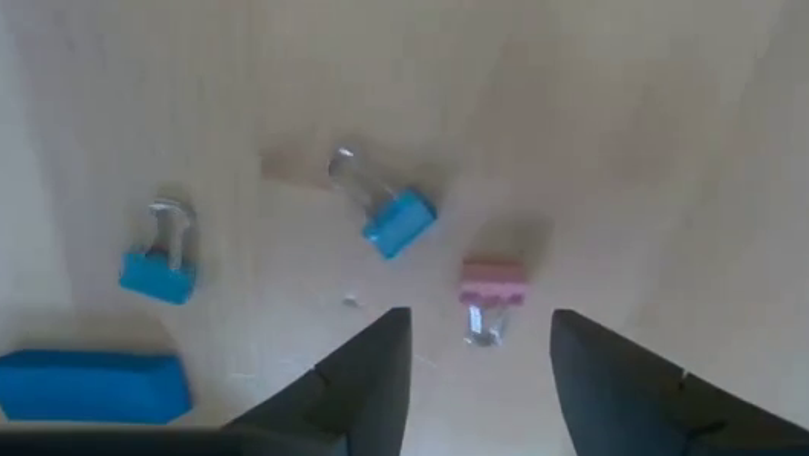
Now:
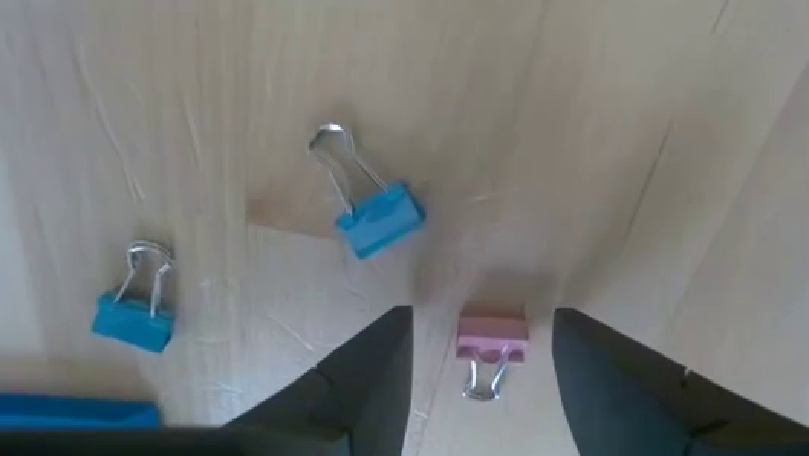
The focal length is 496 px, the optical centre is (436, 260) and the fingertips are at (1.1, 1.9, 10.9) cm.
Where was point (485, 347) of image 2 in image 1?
[486, 292]
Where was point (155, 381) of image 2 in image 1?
[177, 334]
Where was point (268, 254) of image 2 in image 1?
[282, 212]
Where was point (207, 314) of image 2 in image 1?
[226, 269]
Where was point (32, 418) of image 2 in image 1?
[65, 370]
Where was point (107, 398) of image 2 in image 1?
[133, 352]
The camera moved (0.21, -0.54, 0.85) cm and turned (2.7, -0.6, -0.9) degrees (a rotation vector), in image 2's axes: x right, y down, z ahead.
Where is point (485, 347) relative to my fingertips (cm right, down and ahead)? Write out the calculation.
Same point in image 1: (486, 292)
Lens distortion: small
Corrected for the turn = (486, 292) rotated by (-2.7, 0.6, 0.9) degrees = (491, 316)
Disparity in y = 316 - 347 = -31 px
Pixels from centre = 316 - 260 = 56 px
Depth = (focal length · move down - pixels from centre · move ahead) / disparity = (496 · (-0.54) - 56 · 0.85) / (-31) = (-267.84 - 47.6) / (-31) = -315.44 / (-31) = 10.2 cm
Right of the camera = (x - centre x) · depth / focal length = (485 - 436) · 10.2 / 496 = 1.0 cm
Down from the camera = (y - centre y) · depth / focal length = (347 - 260) · 10.2 / 496 = 1.8 cm
From the fingertips = (right, down, depth) - fingertips = (1.0, 1.8, 10.2) - (1.1, 1.9, 10.9) = (-0.1, -0.1, -0.7) cm
If I closed now, would that point be between the fingertips? yes
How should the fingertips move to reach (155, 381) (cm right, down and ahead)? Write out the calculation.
Same point in image 1: (177, 334)
Lens distortion: small
Corrected for the turn = (177, 334) rotated by (-2.7, 0.6, 0.9) degrees = (180, 354)
Disparity in y = 354 - 381 = -27 px
Pixels from centre = 354 - 260 = 94 px
Depth = (focal length · move down - pixels from centre · move ahead) / disparity = (496 · (-0.54) - 94 · 0.85) / (-27) = (-267.84 - 79.9) / (-27) = -347.74 / (-27) = 12.9 cm
Right of the camera = (x - centre x) · depth / focal length = (155 - 436) · 12.9 / 496 = -7.3 cm
Down from the camera = (y - centre y) · depth / focal length = (381 - 260) · 12.9 / 496 = 3.1 cm
From the fingertips = (right, down, depth) - fingertips = (-7.3, 3.1, 12.9) - (1.1, 1.9, 10.9) = (-8.4, 1.2, 2.0) cm
If I closed now, would that point be between the fingertips? no
